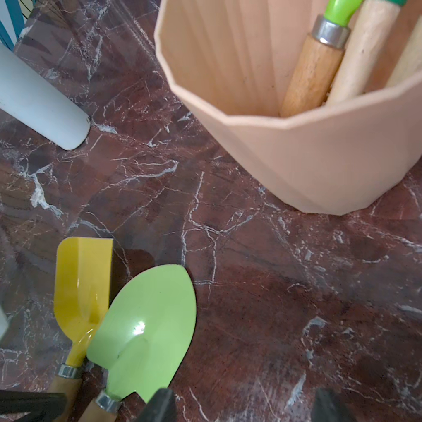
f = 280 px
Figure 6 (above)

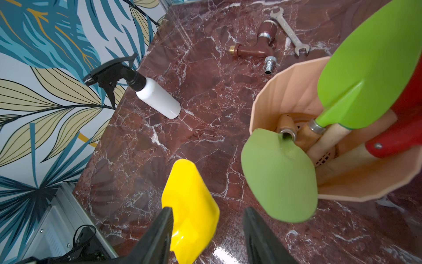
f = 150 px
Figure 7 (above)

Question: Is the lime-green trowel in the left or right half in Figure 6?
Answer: Left

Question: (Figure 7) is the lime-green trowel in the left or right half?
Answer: Right

